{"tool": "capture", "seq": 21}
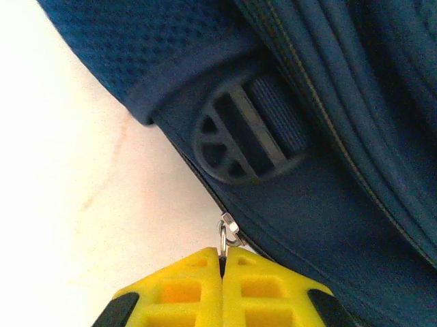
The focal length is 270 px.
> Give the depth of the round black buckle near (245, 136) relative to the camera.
Around 79 mm
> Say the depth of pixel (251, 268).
Around 75 mm
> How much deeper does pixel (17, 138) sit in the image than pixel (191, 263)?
Around 36 mm
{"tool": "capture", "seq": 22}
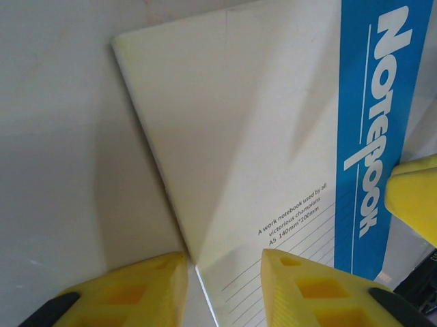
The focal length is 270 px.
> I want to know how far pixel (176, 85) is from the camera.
Around 70 mm
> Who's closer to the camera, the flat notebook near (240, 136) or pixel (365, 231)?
The flat notebook near (240, 136)
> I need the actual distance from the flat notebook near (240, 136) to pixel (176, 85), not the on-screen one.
Around 27 mm
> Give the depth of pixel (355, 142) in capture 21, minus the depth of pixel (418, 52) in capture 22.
-58 mm
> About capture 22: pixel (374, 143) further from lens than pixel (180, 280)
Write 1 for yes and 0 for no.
1
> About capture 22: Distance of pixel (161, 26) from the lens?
Around 63 mm
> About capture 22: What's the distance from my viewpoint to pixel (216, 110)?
Around 79 mm
